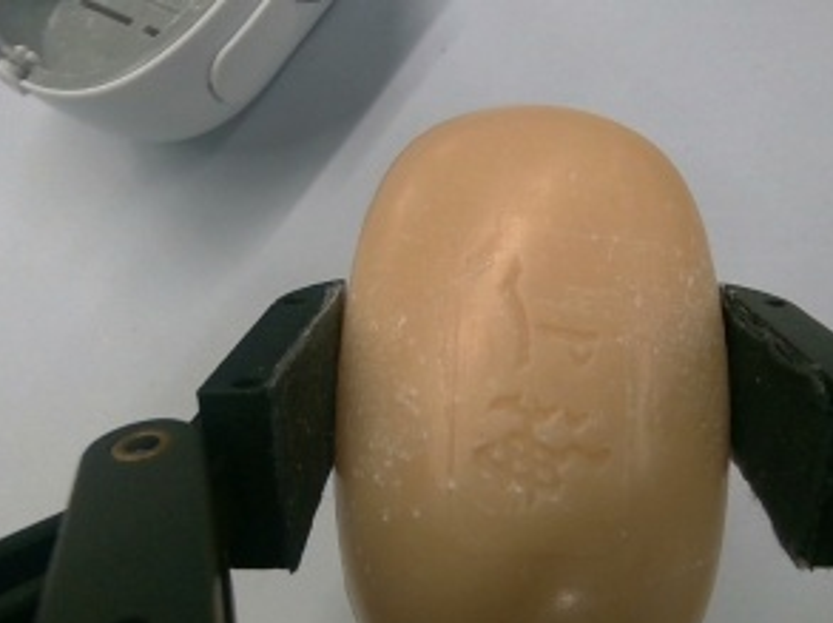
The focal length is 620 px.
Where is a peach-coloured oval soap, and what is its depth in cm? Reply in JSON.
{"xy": [533, 371], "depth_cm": 8.2}
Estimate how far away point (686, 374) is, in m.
0.087
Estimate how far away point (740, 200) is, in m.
0.179
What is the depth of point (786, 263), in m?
0.175
